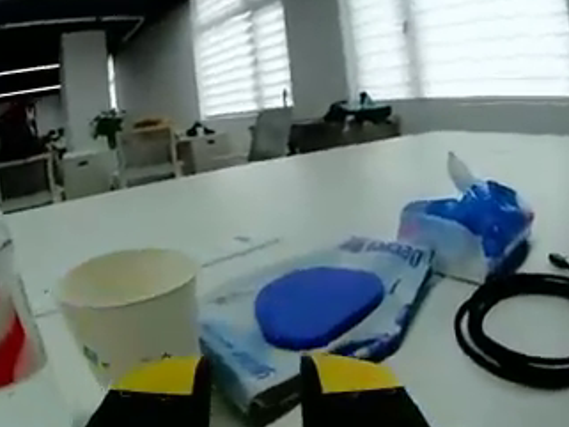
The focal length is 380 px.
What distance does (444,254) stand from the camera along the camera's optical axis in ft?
1.016

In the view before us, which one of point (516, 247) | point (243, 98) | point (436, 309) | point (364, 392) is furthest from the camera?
point (243, 98)

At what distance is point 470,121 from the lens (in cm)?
210.9

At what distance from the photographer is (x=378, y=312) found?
0.834ft

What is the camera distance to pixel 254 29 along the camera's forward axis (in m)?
3.653

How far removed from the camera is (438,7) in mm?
2046

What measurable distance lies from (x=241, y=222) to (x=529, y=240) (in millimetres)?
386

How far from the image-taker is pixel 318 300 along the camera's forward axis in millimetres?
271

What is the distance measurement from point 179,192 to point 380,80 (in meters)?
2.240

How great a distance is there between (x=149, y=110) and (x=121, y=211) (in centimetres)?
529.2

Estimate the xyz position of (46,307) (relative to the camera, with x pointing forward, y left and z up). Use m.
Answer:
(0.299, 0.224, -0.095)

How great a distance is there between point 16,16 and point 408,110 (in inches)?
202.87

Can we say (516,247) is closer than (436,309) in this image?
No

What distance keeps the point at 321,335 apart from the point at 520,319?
5.80 inches

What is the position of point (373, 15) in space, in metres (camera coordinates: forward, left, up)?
(2.475, -0.686, 1.468)

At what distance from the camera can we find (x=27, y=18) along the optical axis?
3877mm

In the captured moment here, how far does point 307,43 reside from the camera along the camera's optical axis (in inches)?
120.83

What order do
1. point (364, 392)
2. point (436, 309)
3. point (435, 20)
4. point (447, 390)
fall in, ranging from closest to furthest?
point (364, 392) → point (447, 390) → point (436, 309) → point (435, 20)

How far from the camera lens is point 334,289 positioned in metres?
0.284

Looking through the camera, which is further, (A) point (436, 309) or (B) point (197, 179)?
(B) point (197, 179)

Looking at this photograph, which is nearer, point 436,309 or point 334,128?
point 436,309

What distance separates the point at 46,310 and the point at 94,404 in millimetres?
155

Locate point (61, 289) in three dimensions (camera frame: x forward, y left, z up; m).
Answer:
(0.155, 0.106, -0.039)
